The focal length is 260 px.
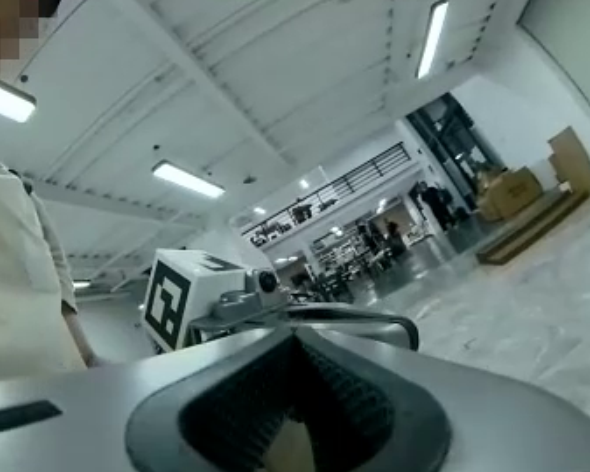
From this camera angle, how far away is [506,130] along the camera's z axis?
12.686 feet

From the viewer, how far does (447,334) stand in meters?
2.20

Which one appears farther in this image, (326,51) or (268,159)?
(268,159)

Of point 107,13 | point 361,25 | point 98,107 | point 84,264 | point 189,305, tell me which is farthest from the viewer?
point 84,264

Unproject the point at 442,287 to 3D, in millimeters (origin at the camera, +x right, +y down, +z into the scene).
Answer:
(2133, 793, 3594)

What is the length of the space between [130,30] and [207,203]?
2948 mm

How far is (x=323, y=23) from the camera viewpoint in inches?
72.26

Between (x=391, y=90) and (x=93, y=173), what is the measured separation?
12.741 ft

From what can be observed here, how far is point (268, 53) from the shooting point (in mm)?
1926

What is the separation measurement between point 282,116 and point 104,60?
1958 millimetres

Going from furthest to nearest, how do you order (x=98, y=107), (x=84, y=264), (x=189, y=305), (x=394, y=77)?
(x=84, y=264), (x=394, y=77), (x=98, y=107), (x=189, y=305)

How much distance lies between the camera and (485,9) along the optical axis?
7.552 ft

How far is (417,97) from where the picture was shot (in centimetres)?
361.6

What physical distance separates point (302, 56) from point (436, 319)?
9.961 feet

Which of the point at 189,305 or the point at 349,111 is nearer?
the point at 189,305

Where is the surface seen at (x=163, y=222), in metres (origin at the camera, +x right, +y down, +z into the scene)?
(-1.898, -0.158, 3.597)

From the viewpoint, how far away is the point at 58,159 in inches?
72.08

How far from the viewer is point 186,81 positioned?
1.81m

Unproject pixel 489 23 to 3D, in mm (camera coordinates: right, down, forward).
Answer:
(2934, -3051, 2628)

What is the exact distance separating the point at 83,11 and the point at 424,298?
462.4 cm

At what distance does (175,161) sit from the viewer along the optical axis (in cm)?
272.1

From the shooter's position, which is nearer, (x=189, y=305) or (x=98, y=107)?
(x=189, y=305)

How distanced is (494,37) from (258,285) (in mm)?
4970
